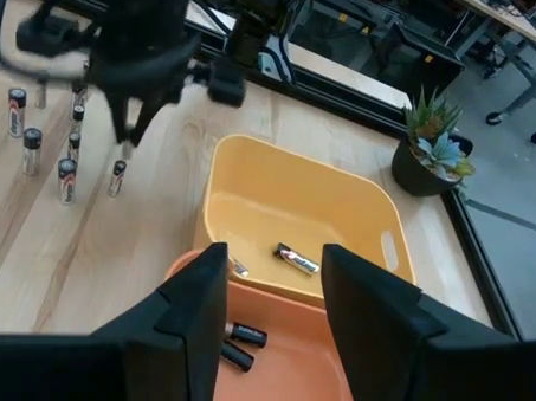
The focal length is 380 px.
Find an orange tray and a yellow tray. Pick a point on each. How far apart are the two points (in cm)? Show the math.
Orange tray: at (295, 373), depth ≈ 32.1 cm
Yellow tray: at (282, 199), depth ≈ 42.5 cm
Gap in the image plane ≈ 14.4 cm
Depth gap = 42.5 − 32.1 = 10.4 cm
Total distance = √(gap in the image plane² + depth gap²) = √(14.4² + 10.4²) = 17.8 cm
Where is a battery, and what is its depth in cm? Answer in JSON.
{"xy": [17, 94], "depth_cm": 32.9}
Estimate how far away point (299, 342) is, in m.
0.338
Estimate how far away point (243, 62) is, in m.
0.576
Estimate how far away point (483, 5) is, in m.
2.387
